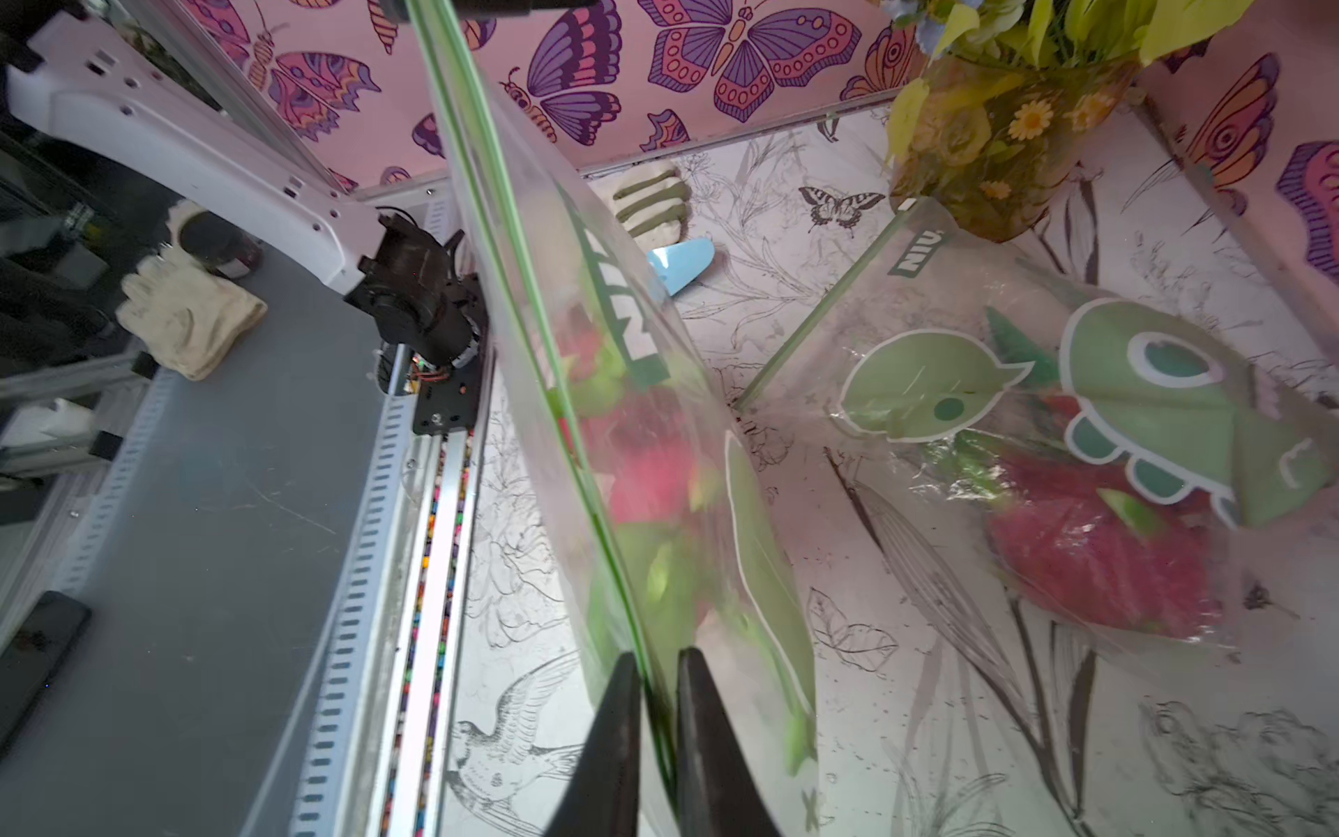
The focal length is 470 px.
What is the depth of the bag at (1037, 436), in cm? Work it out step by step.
Physical size ≈ 16.9 cm
Edges: (982, 523), (1125, 300)
Size in the image = √((1125 - 982)² + (523 - 300)²) = 265 px
Distance from the camera = focal length × physical size / size in the image = 470 × 16.9 / 265 = 30.0 cm
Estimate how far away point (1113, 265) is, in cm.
42.3
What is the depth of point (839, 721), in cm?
32.8
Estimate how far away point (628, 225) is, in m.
0.56
